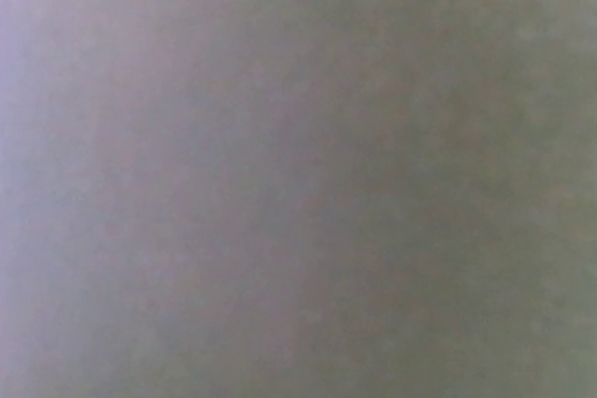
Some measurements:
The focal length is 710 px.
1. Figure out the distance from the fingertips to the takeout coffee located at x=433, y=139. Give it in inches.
2.3 inches from the fingertips.
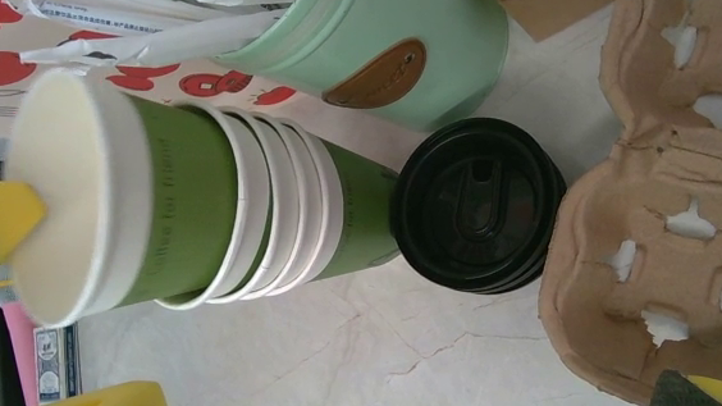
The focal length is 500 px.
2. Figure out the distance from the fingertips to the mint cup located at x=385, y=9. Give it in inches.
6.6 inches from the fingertips.
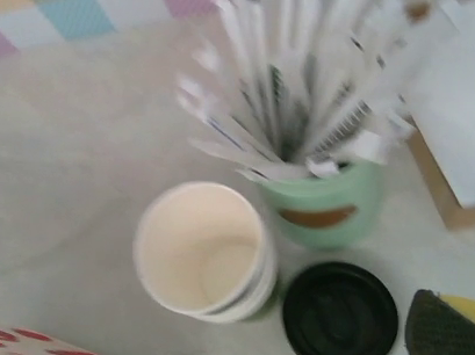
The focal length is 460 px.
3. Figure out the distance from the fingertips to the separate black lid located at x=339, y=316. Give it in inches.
12.8 inches from the fingertips.
